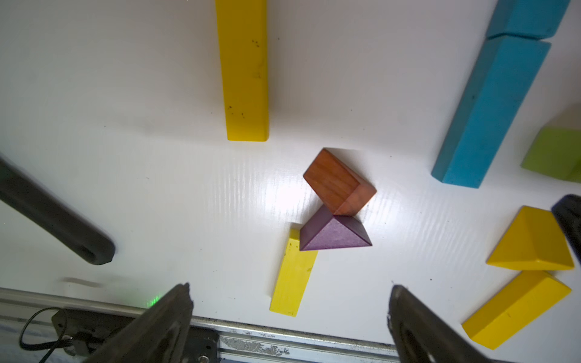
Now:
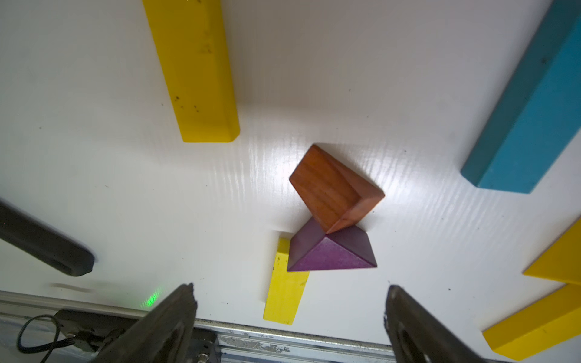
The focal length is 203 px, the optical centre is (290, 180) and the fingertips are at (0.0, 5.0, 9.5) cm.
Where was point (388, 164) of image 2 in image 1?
[378, 166]
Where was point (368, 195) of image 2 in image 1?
[365, 185]
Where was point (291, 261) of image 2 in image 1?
[303, 242]
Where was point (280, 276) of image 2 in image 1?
[290, 263]
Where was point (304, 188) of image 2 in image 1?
[315, 181]
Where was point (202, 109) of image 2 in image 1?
[247, 116]
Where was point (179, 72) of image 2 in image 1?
[235, 89]
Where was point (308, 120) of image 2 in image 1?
[321, 129]
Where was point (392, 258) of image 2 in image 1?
[384, 248]
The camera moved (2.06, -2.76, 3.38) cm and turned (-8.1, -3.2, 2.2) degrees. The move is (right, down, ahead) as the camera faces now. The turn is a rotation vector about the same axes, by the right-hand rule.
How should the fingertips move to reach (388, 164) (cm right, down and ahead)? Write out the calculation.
Match in image 1: (378, 166)
Lens distortion: small
With the camera's turn undone = (378, 166) rotated by (8.1, 3.2, -2.2) degrees = (393, 132)
Parallax in y = 132 - 164 = -32 px
Pixels from centre = 132 - 180 = -48 px
Depth = (focal length * move down - pixels from centre * move ahead) / parallax = (203 * (-2.76) - (-48) * 3.38) / (-32) = (-560.28 - (-162.24)) / (-32) = -398.04 / (-32) = 12.4 cm
Right of the camera = (x - centre x) * depth / focal length = (388 - 290) * 12.4 / 203 = 6.0 cm
Down from the camera = (y - centre y) * depth / focal length = (164 - 180) * 12.4 / 203 = -1.0 cm
From the fingertips = (right, down, depth) - fingertips = (6.0, -1.0, 12.4) - (0.0, 5.0, 9.5) = (6.0, -6.0, 2.9) cm
Between the fingers? no
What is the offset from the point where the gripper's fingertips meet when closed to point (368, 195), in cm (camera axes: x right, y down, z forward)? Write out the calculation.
Match in image 1: (365, 185)
Lens distortion: small
With the camera's turn undone = (365, 185) rotated by (8.1, 3.2, -2.2) degrees = (378, 153)
Parallax in y = 153 - 195 = -42 px
Pixels from centre = 153 - 180 = -27 px
Depth = (focal length * move down - pixels from centre * move ahead) / parallax = (203 * (-2.76) - (-27) * 3.38) / (-42) = (-560.28 - (-91.26)) / (-42) = -469.02 / (-42) = 11.2 cm
Right of the camera = (x - centre x) * depth / focal length = (368 - 290) * 11.2 / 203 = 4.3 cm
Down from the camera = (y - centre y) * depth / focal length = (195 - 180) * 11.2 / 203 = 0.8 cm
From the fingertips = (right, down, depth) - fingertips = (4.3, 0.8, 11.2) - (0.0, 5.0, 9.5) = (4.3, -4.2, 1.7) cm
Between the fingers? no
